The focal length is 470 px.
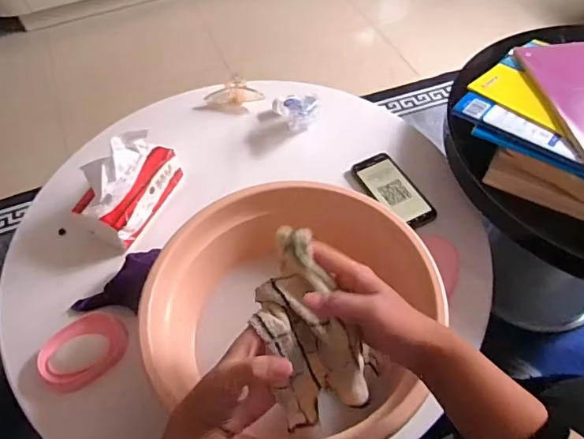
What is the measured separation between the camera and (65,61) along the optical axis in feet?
6.40

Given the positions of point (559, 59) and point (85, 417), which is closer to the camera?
point (85, 417)

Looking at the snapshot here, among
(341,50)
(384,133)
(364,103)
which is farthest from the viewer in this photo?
(341,50)

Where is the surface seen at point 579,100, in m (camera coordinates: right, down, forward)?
(0.419, -0.173, 0.683)

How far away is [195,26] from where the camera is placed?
6.657 feet

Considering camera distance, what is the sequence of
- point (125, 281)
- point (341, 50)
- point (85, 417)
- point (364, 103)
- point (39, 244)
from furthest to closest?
point (341, 50) > point (364, 103) > point (39, 244) > point (125, 281) > point (85, 417)

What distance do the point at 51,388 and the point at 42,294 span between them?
18.0 cm

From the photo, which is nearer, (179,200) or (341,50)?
(179,200)

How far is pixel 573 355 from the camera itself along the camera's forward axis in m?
1.09

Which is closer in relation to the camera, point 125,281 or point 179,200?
point 125,281

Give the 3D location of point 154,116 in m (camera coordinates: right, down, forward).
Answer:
(-0.283, -0.211, 0.963)

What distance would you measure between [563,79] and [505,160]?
16.4cm

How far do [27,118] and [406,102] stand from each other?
5.093 ft

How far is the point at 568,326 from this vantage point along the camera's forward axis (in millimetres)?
1118

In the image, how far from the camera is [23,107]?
1.97 meters

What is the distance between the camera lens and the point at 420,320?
1.376ft

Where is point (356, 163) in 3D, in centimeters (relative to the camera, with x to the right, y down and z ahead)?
(12.0, -10.5, 87.1)

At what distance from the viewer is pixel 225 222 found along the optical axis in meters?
0.66

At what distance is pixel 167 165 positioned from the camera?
0.82 meters

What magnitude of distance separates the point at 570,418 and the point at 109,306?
60.9 cm

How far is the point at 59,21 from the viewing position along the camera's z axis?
6.634 ft

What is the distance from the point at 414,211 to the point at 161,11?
173.1 centimetres

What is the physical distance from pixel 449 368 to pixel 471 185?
1.490ft
